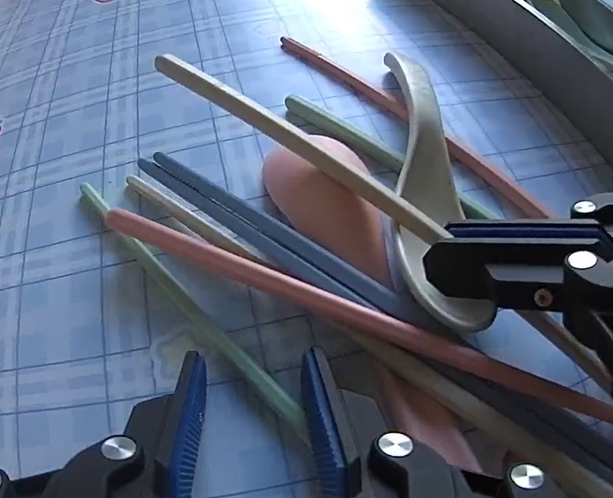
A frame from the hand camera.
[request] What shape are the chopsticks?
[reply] long, thin and straight
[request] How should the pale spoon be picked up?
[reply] gently, by its handle
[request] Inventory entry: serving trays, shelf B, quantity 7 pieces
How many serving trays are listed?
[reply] The inventory lists 7 serving trays.
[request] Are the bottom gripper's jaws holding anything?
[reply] No, the two jaws at the bottom are open and don't appear to be gripping anything.
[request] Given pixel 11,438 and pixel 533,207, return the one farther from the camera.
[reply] Pixel 533,207 is farther.
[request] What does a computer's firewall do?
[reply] filters network traffic
